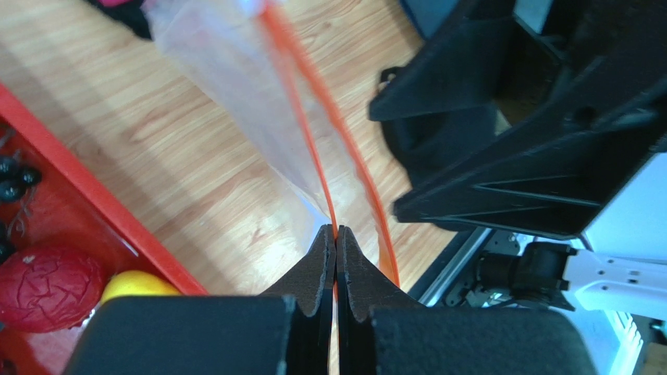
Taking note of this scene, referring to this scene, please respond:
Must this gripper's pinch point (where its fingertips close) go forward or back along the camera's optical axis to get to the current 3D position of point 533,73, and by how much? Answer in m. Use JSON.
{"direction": "forward", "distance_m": 0.019}

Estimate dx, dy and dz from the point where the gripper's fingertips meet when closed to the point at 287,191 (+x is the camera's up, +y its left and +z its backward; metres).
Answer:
(0.018, 0.060, -0.258)

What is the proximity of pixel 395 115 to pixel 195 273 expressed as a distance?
0.875 feet

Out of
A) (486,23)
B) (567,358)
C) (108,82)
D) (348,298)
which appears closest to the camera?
(567,358)

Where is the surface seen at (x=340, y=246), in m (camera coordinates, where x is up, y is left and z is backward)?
(-0.019, -0.001, -0.114)

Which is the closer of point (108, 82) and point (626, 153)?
point (626, 153)

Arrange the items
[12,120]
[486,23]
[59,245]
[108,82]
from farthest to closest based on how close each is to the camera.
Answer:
[108,82] > [59,245] > [12,120] > [486,23]

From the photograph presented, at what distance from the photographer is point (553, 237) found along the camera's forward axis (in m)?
0.151

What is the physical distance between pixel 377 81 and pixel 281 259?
0.284 metres

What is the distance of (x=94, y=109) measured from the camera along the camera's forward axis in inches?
12.46

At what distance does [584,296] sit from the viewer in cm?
40.1

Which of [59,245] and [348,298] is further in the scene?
[59,245]

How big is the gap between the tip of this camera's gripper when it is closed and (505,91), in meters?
0.133

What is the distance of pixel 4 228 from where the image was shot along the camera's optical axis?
25.2cm

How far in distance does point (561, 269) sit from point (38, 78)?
602 millimetres

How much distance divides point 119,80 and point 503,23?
33.9 centimetres

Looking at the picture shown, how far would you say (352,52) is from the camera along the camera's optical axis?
1.544 feet

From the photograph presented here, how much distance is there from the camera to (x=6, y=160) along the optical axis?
0.838 ft

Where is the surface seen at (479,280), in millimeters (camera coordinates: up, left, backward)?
(-144, -228, -542)

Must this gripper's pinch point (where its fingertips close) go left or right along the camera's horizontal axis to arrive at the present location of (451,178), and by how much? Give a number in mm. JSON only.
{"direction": "right", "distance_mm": 46}

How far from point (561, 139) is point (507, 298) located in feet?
1.576

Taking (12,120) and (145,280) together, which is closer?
(12,120)

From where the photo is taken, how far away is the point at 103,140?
31.8 cm

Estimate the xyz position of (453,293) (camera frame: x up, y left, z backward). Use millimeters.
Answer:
(-159, -178, -520)

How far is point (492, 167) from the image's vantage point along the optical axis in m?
0.128

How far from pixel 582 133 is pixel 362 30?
0.431m

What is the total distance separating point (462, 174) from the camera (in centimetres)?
13.4
